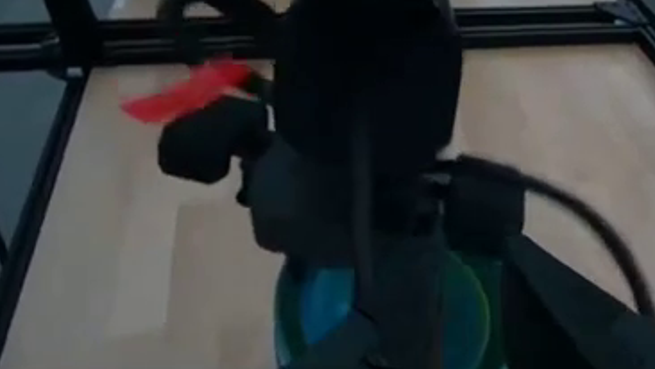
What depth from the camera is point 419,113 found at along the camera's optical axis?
0.641 ft

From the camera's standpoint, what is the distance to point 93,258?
54.6cm

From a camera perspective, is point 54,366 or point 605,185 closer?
point 54,366

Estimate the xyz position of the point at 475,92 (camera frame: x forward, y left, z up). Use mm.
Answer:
(708, -185, 115)

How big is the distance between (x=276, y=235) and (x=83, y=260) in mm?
358

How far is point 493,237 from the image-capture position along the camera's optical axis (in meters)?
0.28

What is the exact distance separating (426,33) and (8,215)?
0.55 metres

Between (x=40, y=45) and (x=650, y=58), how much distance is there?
79.7cm

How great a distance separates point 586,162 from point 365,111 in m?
0.50

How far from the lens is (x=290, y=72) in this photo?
0.629ft

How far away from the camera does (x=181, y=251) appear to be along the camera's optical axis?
1.800ft

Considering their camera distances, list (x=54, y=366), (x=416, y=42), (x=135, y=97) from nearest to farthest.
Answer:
1. (x=416, y=42)
2. (x=54, y=366)
3. (x=135, y=97)

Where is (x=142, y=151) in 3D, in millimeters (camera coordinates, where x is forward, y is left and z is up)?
(643, 191, 36)

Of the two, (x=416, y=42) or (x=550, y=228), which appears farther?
(x=550, y=228)

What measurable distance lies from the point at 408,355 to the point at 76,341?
1.590ft

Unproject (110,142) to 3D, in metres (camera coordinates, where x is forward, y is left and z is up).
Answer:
(0.653, 0.227, 0.046)

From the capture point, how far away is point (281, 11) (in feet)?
2.76

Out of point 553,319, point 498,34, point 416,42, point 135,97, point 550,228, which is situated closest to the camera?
point 553,319

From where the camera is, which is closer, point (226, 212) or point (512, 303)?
point (512, 303)

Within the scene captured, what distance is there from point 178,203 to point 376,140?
16.49 inches

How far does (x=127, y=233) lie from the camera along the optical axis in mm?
566

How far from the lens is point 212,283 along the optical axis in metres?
0.52

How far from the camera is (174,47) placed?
29.56 inches
